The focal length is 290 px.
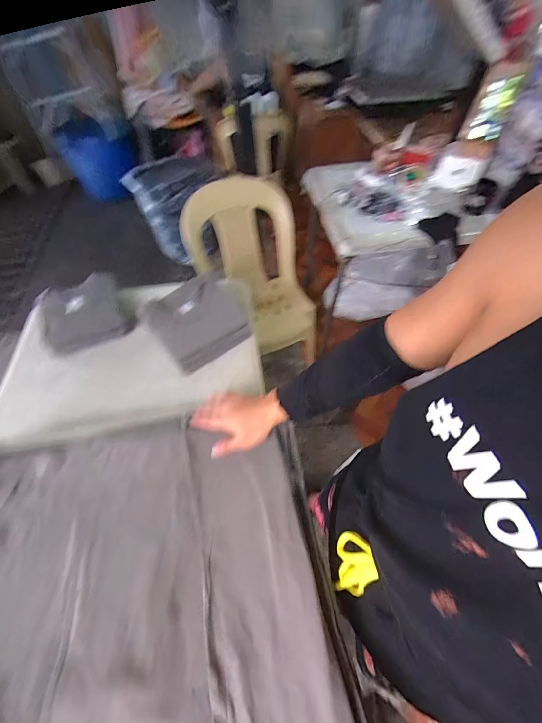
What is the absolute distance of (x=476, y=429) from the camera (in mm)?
177

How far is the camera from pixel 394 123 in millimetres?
1601

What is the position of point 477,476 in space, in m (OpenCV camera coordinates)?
(0.127, 0.071, 0.177)

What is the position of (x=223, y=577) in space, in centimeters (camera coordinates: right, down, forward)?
(-6.8, 31.2, 41.7)

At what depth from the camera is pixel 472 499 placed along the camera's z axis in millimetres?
181

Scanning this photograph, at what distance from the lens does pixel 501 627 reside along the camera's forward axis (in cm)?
16.8

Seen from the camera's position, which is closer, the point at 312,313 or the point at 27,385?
the point at 27,385

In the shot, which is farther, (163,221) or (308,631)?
(163,221)

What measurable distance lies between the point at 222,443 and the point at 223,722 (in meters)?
0.324

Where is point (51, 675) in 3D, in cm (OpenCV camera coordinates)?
(-27.5, 39.5, 36.2)

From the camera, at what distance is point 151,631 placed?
387 millimetres

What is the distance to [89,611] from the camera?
1.314 feet

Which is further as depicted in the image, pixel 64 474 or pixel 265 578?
pixel 64 474

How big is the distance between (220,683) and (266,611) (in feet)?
0.290

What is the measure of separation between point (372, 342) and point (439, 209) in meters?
0.988

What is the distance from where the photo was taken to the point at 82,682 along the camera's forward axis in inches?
13.94

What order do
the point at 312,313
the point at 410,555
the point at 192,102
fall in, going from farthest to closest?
the point at 192,102
the point at 312,313
the point at 410,555

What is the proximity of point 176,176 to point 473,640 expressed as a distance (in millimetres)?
2340

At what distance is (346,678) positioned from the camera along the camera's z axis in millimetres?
357

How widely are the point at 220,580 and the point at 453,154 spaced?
1485 millimetres

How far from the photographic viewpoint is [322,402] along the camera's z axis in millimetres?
448

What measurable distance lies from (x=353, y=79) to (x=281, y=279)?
157.2 cm

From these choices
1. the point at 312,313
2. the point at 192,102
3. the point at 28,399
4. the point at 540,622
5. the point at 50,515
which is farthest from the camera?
the point at 192,102
